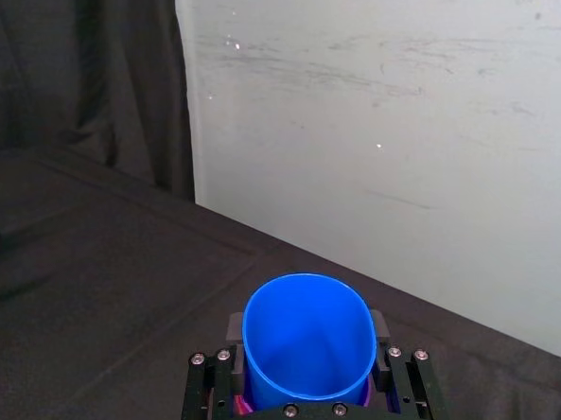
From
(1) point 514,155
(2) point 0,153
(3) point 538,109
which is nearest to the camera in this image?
(3) point 538,109

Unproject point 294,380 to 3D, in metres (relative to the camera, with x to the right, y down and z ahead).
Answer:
(0.008, 0.092, 0.199)

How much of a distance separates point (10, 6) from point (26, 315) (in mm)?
572

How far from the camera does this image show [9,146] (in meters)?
0.703

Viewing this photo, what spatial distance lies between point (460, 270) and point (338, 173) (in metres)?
0.272

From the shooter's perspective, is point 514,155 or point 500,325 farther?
point 500,325

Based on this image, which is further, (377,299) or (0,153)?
(0,153)

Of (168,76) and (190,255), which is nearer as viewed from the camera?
(190,255)

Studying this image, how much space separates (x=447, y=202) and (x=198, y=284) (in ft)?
1.412

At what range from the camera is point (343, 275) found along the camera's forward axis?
39.2 cm

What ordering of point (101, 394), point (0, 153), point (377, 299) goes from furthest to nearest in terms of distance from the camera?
point (0, 153)
point (377, 299)
point (101, 394)

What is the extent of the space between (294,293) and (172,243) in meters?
0.287

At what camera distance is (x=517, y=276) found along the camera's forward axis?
57.7 centimetres

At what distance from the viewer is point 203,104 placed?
0.849m

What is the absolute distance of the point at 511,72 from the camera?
491 millimetres

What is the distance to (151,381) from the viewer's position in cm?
27.5

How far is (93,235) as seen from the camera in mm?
449

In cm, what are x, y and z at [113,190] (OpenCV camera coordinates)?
(-24.9, -2.9, 55.7)

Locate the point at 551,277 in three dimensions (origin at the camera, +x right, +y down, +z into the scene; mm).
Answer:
(404, 101, 549)

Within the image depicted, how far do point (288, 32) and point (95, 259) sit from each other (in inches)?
19.72

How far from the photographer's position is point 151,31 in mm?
754

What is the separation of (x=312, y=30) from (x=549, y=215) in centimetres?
46.6

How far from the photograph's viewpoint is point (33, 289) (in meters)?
0.359
